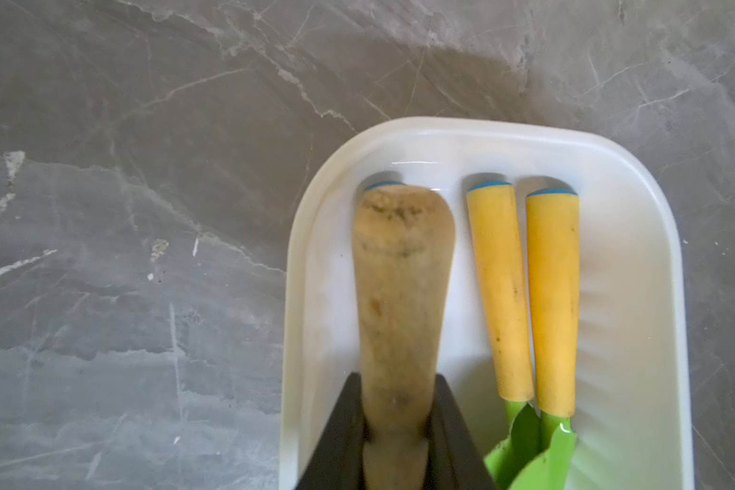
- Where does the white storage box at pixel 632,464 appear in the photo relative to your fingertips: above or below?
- Below.
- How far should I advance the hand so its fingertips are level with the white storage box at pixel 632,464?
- 0.021 metres.
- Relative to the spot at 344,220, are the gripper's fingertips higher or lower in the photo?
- Lower.
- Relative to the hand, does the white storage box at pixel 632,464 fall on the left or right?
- Right.
